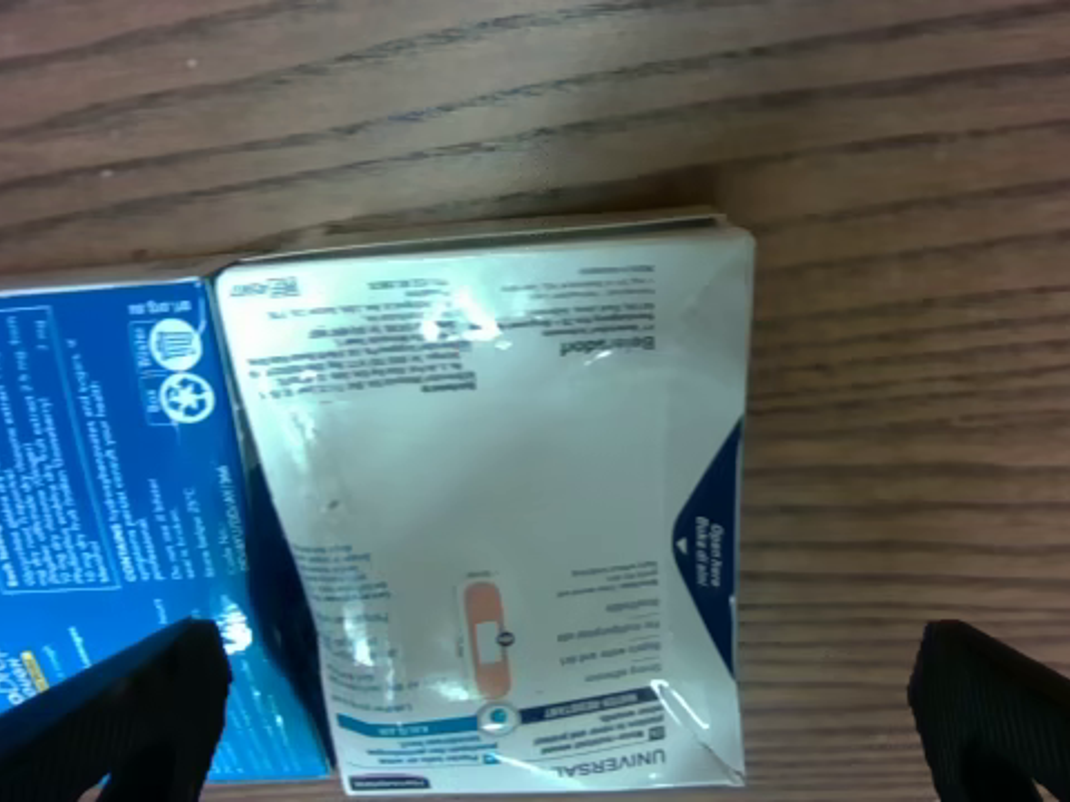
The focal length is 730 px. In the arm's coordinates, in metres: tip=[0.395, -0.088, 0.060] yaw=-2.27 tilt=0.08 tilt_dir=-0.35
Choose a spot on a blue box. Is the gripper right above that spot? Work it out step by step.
Blue box: at (54, 497)
Where the gripper would land: (564, 540)
Gap right in the image ≈ -0.094 m
Gap up in the image ≈ 0.002 m
Image right, in the arm's axes = (cos(yaw), sin(yaw)) = (cos(-2.27), sin(-2.27)) = (-0.644, -0.765)
Image up, in the arm's axes = (-sin(yaw), cos(yaw)) = (0.765, -0.644)
Move = gap right × image right + gap up × image up = -0.094 × (-0.644, -0.765) + 0.002 × (0.765, -0.644) = (0.062, 0.071) m
Goal = tip + move = (0.395, -0.088) + (0.062, 0.071) = (0.457, -0.017) m
Distance to move = √(0.062² + 0.071²) = 0.094 m
Lined up (within 0.02 m)? 0.094 ≥ 0.02, so no
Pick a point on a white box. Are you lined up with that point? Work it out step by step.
White box: at (489, 375)
Where the gripper would land: (564, 540)
Gap right in the image ≈ -0.012 m
Gap up in the image ≈ 0.029 m
Image right, in the arm's axes = (cos(yaw), sin(yaw)) = (cos(-2.27), sin(-2.27)) = (-0.644, -0.765)
Image up, in the arm's axes = (-sin(yaw), cos(yaw)) = (0.765, -0.644)
Move = gap right × image right + gap up × image up = -0.012 × (-0.644, -0.765) + 0.029 × (0.765, -0.644) = (0.030, -0.009) m
Goal = tip + move = (0.395, -0.088) + (0.030, -0.009) = (0.425, -0.097) m
Distance to move = √(0.030² + (-0.009)²) = 0.031 m
Lined up (within 0.02 m)? 0.031 ≥ 0.02, so no
